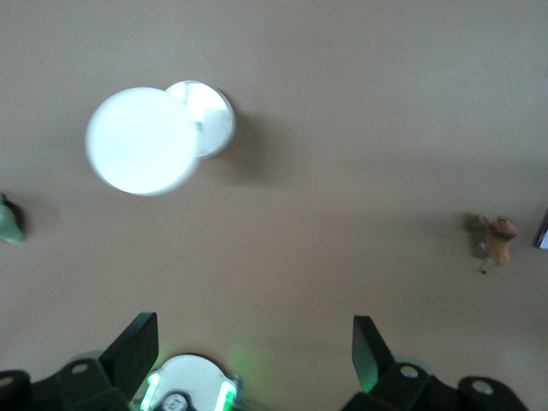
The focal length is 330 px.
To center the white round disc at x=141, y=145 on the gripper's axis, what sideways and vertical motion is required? left 13.2 centimeters, up 11.3 centimeters
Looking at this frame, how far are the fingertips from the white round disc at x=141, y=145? about 26.1 centimeters
